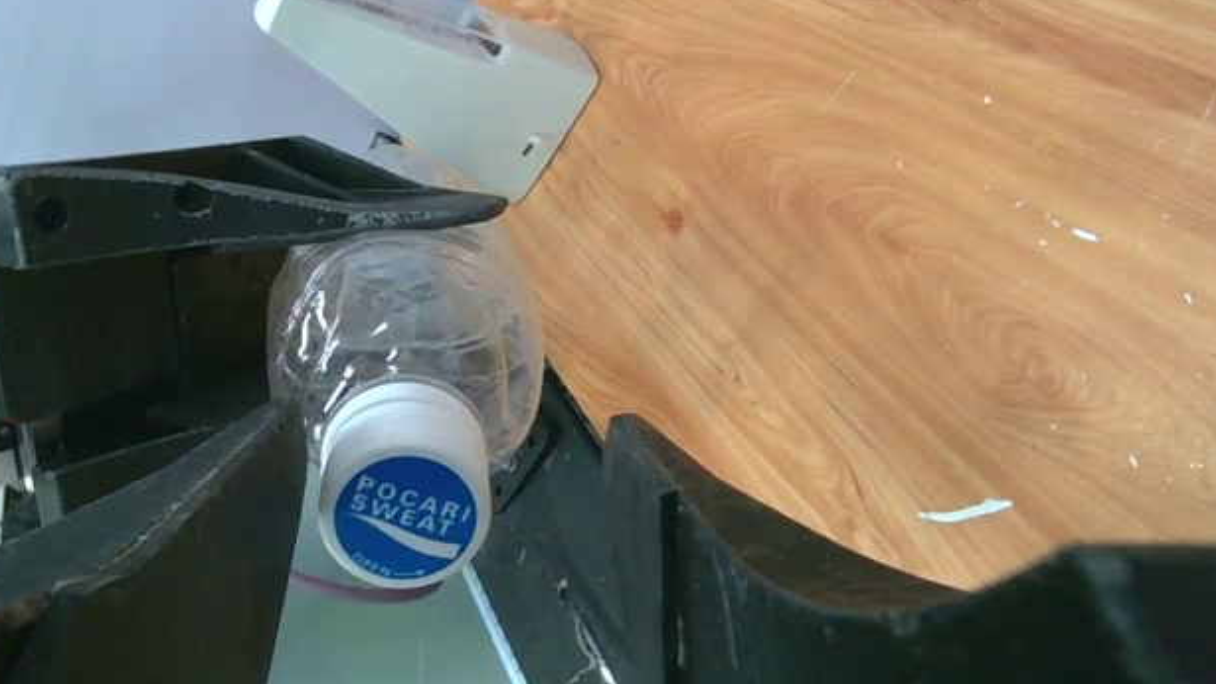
**Were the photo printed and hung upside down on a wall, which of the cap at (404,449) or the bottle at (404,313) would be seen nearer the floor?**
The bottle

**To slide the bottle at (404,313) away from the centre of the photo, which side of it should I push, left or right?**
Right

